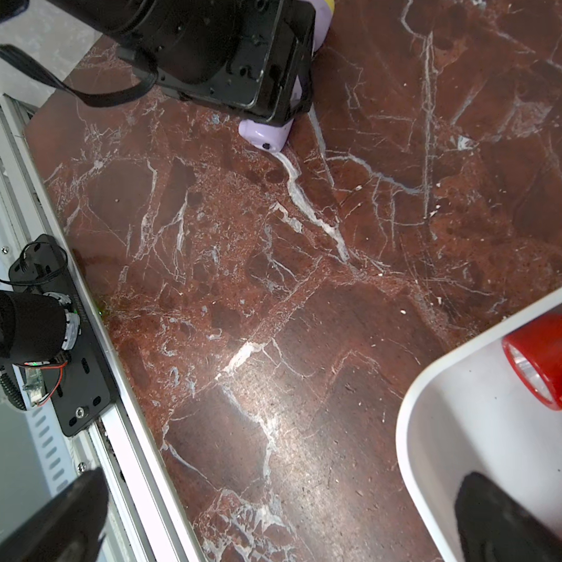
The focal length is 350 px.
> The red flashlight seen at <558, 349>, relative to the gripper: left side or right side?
Right
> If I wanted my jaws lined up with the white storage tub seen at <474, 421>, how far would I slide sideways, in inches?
Right 5.1 in
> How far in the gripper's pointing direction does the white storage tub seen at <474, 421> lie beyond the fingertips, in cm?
11.1 cm
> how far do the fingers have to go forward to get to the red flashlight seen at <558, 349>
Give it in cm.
9.4 cm
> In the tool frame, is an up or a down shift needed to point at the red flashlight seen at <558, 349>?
Down
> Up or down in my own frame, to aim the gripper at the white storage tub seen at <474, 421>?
Down
